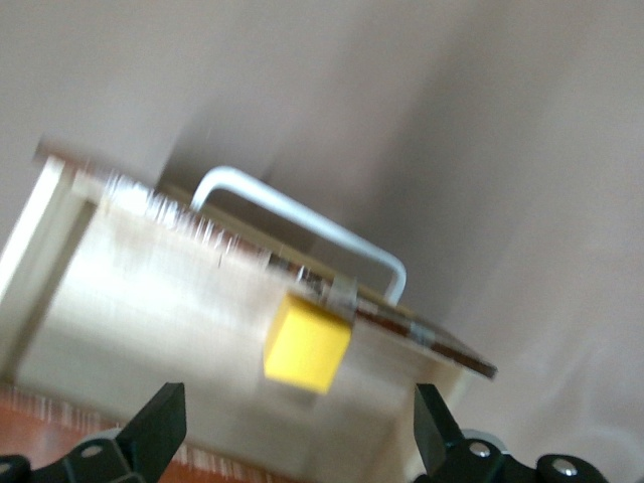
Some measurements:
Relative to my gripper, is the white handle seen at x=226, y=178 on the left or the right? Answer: Left
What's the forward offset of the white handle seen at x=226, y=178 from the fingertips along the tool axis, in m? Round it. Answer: 0.13 m
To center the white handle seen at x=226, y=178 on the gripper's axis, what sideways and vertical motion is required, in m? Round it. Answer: Left by 0.06 m, up by 0.10 m
